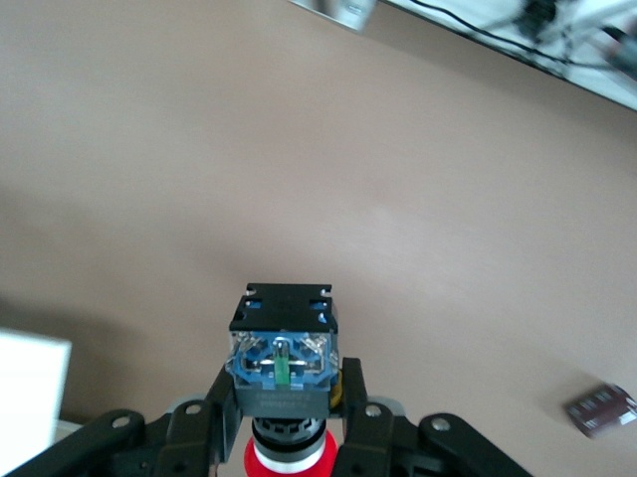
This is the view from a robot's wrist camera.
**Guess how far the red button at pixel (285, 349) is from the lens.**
129 mm

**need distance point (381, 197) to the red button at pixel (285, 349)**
298 mm

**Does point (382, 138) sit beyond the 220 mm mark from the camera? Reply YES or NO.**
YES

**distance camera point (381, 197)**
406 mm

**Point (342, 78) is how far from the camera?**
413 mm

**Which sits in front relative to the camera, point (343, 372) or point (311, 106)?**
Point (343, 372)

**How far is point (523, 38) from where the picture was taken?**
393 mm

